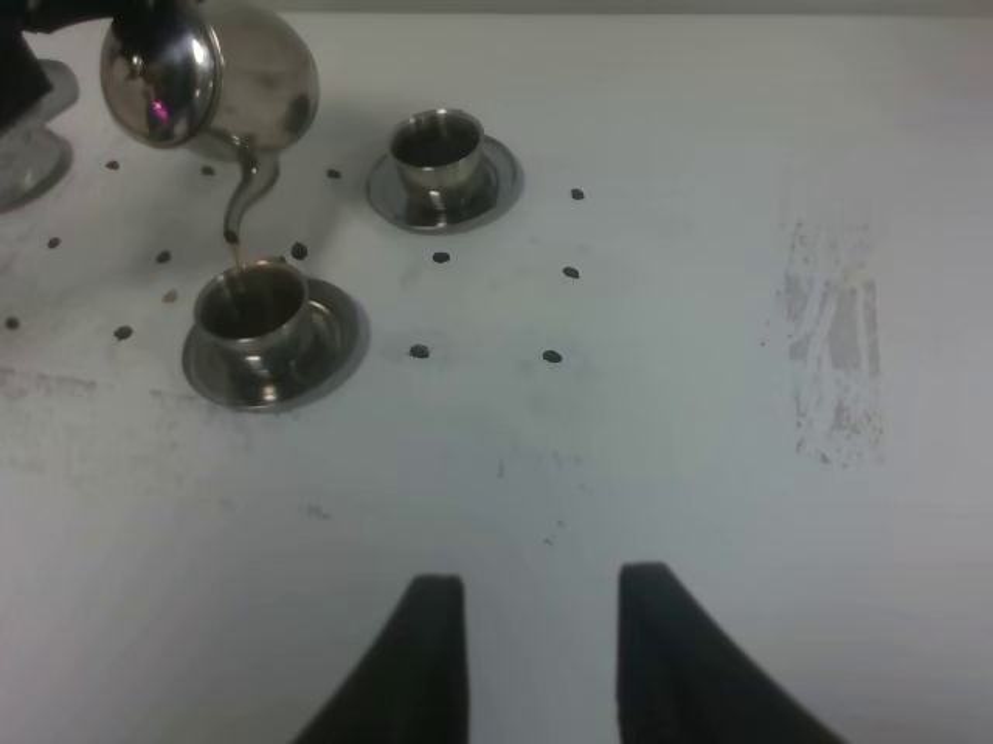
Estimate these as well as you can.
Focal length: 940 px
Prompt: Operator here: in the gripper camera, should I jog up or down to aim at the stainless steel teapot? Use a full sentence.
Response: To point right at the stainless steel teapot, the image-frame shift for the gripper is up.

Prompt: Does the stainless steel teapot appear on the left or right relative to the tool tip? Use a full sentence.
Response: In the photo, the stainless steel teapot is found to the left of the gripper.

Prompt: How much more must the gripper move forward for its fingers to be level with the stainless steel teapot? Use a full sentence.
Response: The remaining forward travel before the fingers are even with the stainless steel teapot is 321 mm.

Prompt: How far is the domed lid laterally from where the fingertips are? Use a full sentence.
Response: The side offset from the fingertips to the domed lid works out to 134 mm to the left.

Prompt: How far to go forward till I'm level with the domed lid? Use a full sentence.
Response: In the gripper's forward direction, the gap from the tips to the domed lid measures 319 mm.

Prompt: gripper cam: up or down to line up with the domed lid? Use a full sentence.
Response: From the wrist cam's viewpoint, getting the tool on the domed lid means going up.

